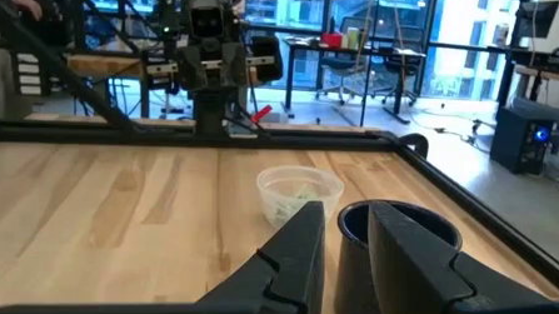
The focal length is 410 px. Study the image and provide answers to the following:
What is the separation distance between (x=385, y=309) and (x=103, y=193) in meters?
0.53

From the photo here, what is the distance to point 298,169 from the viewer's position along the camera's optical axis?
53.8 centimetres

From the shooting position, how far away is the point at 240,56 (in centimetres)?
55.3

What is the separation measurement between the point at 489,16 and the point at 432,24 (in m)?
0.72

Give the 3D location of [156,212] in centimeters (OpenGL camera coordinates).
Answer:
(-14.8, -6.7, -51.2)

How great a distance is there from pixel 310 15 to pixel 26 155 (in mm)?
4024

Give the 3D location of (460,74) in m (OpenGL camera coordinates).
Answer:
(2.151, 0.979, -4.632)

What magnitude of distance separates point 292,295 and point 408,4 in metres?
4.82

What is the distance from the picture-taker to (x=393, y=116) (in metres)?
4.32

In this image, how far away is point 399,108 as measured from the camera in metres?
4.35

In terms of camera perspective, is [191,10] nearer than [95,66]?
Yes

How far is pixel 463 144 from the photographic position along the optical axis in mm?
3884

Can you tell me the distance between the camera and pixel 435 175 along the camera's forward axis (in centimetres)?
65.5

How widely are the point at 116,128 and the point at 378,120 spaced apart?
3.60m

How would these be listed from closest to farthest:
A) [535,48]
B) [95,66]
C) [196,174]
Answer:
[196,174], [95,66], [535,48]

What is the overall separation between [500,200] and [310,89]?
247.9 cm

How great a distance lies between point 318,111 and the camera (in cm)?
404.7

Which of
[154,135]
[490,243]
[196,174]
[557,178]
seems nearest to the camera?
[490,243]

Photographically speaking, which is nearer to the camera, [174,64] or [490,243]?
[490,243]

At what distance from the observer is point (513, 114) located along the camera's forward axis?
10.690 ft

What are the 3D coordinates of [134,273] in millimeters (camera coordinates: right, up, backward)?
(-135, -109, -395)

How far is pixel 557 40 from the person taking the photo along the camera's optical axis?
13.005 ft

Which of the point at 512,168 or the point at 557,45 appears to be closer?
the point at 512,168
